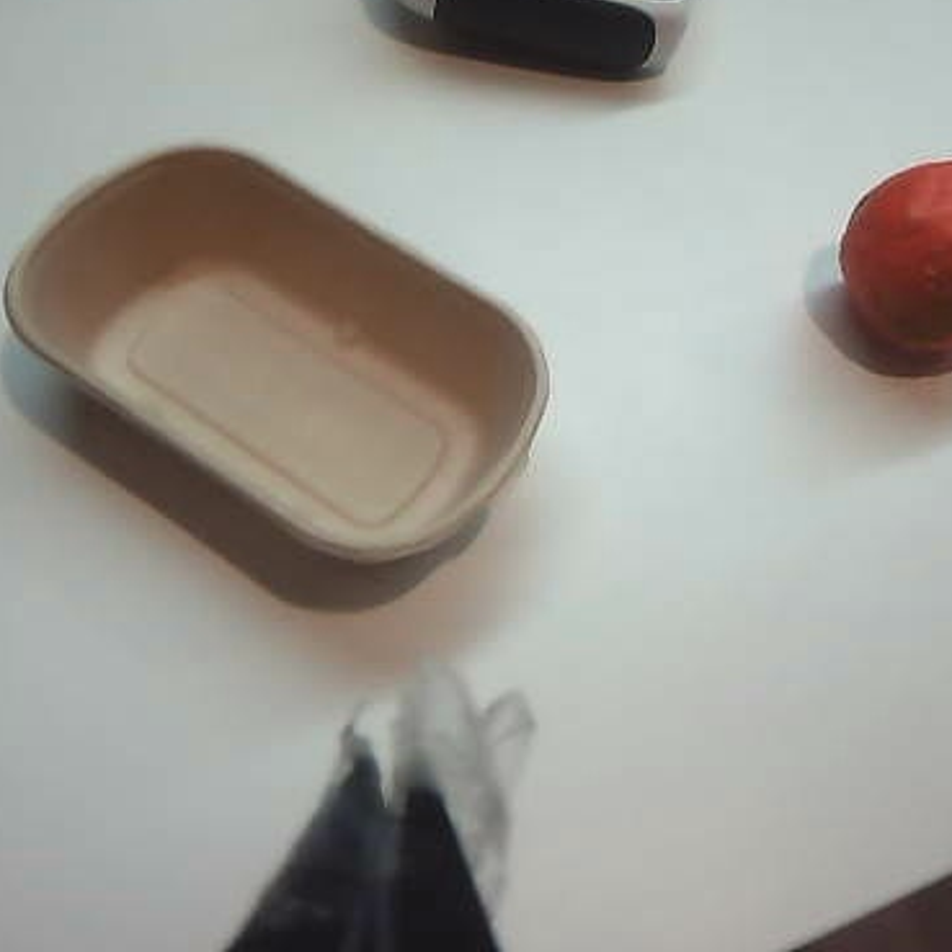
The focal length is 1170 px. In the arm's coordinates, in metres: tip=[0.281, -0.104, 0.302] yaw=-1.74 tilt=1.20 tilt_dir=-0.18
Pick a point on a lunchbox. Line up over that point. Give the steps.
Lunchbox: pixel (285, 393)
Going straight down, the gripper lands: below the picture
Offset right in the picture ≈ -0.063 m
Offset up in the picture ≈ 0.231 m
Picture right, in the arm's axes = (cos(yaw), sin(yaw)) = (cos(-1.74), sin(-1.74)) = (-0.168, -0.986)
Picture up, in the arm's axes = (-sin(yaw), cos(yaw)) = (0.986, -0.168)
Move = offset right × picture right + offset up × picture up = -0.063 × (-0.168, -0.986) + 0.231 × (0.986, -0.168) = (0.238, 0.023) m
Goal = tip + move = (0.281, -0.104) + (0.238, 0.023) = (0.519, -0.081) m
Distance to move = √(0.238² + 0.023²) = 0.239 m
Already lined up (within 0.02 m)? 0.239 ≥ 0.02, so no
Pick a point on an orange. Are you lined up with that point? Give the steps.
Orange: pixel (940, 256)
Going straight down, the gripper lands: below the picture
Offset right in the picture ≈ 0.176 m
Offset up in the picture ≈ 0.269 m
Picture right, in the arm's axes = (cos(yaw), sin(yaw)) = (cos(-1.74), sin(-1.74)) = (-0.168, -0.986)
Picture up, in the arm's axes = (-sin(yaw), cos(yaw)) = (0.986, -0.168)
Move = offset right × picture right + offset up × picture up = 0.176 × (-0.168, -0.986) + 0.269 × (0.986, -0.168) = (0.236, -0.219) m
Goal = tip + move = (0.281, -0.104) + (0.236, -0.219) = (0.517, -0.323) m
Distance to move = √(0.236² + (-0.219)²) = 0.322 m
Lined up (within 0.02 m)? 0.322 ≥ 0.02, so no
